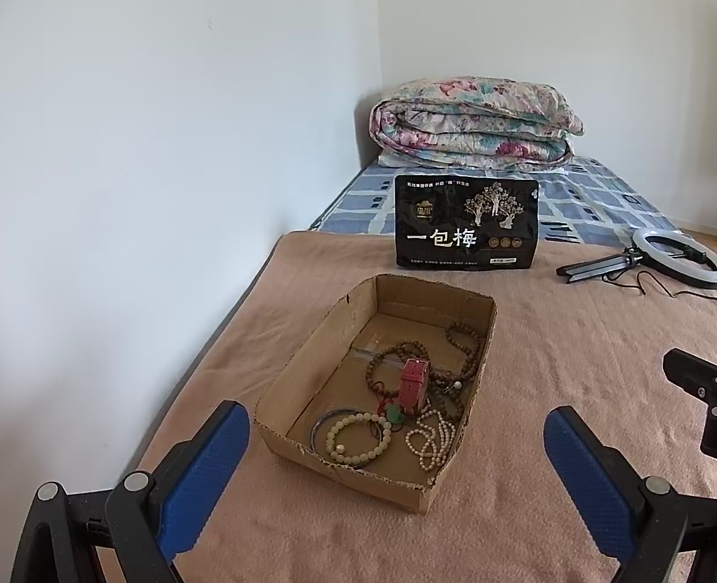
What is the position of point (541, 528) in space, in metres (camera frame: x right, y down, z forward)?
(0.149, 0.199, 0.225)

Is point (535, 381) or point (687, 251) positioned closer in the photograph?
point (535, 381)

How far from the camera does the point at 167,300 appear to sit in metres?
0.410

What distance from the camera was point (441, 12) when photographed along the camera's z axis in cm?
121.4

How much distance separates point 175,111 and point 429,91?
0.901 m

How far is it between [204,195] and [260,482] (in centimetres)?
37.7

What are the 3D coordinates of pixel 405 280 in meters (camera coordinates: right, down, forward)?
(0.059, -0.014, 0.453)

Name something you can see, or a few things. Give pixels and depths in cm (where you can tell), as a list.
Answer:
- green bead (394, 414): 34.5 cm
- cream bead bracelet (360, 437)
- thin grey bangle (322, 425)
- pink blanket (539, 380): 36.4 cm
- small pearl string (432, 443)
- cardboard box (298, 386): 35.5 cm

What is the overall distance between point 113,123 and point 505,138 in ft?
3.786

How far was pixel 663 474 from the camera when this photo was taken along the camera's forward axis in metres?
0.225

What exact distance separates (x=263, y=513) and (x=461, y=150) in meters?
1.163

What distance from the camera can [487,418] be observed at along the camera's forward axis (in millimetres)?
335

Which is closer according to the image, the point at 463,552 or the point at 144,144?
the point at 463,552

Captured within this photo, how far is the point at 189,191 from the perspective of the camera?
0.435 m

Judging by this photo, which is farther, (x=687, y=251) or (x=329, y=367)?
(x=687, y=251)

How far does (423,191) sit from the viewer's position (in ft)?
1.766

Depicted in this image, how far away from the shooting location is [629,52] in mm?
1039

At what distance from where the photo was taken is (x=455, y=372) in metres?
0.385
